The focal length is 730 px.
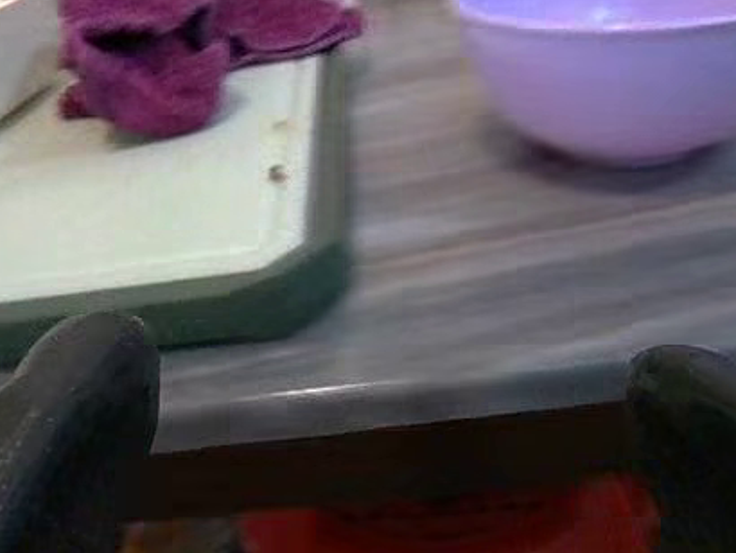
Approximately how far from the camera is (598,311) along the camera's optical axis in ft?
0.743

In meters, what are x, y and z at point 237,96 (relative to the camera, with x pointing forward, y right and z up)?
(0.371, -0.065, 0.090)

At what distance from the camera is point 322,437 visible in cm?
20.8

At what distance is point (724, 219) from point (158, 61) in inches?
9.45

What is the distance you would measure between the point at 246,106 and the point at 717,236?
21.7 cm

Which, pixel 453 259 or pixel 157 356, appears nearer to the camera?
pixel 157 356

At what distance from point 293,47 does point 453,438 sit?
0.268m

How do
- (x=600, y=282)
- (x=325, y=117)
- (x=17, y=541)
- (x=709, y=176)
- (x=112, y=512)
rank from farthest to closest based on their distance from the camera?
(x=325, y=117)
(x=709, y=176)
(x=600, y=282)
(x=112, y=512)
(x=17, y=541)

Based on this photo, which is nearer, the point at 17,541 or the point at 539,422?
the point at 17,541

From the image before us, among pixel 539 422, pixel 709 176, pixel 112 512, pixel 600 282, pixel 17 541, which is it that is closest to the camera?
pixel 17 541

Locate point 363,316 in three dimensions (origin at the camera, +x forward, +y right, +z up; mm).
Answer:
(238, -2, -13)

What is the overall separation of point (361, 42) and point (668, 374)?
0.457 metres

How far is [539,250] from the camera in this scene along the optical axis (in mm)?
258

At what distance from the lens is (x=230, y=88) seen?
38.4 centimetres

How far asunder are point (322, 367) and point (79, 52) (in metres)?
0.183

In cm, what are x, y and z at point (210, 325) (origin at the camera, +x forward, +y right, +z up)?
(22.0, -4.7, -1.5)

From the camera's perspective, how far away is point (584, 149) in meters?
0.272

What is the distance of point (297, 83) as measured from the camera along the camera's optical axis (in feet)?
1.218

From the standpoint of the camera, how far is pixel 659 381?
3.71 inches

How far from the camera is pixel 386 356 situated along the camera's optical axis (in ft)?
0.725

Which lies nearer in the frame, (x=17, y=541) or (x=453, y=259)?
(x=17, y=541)

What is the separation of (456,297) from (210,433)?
0.090 m

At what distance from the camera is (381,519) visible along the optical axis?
49.8cm
